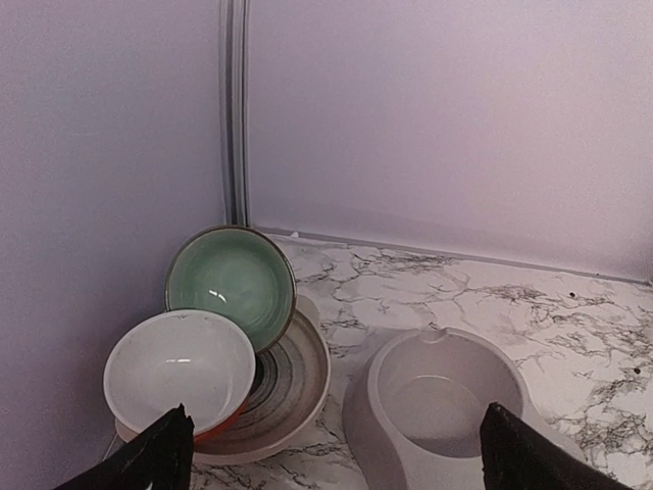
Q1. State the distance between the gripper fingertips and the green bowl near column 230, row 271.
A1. From the fingertips, the distance to the green bowl near column 230, row 271 comes to 244 mm.

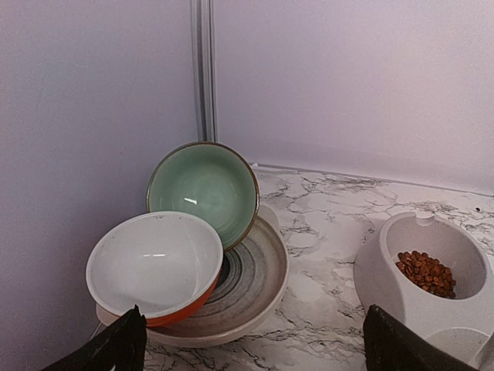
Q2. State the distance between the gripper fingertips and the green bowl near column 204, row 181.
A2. From the fingertips, the distance to the green bowl near column 204, row 181 comes to 213 mm.

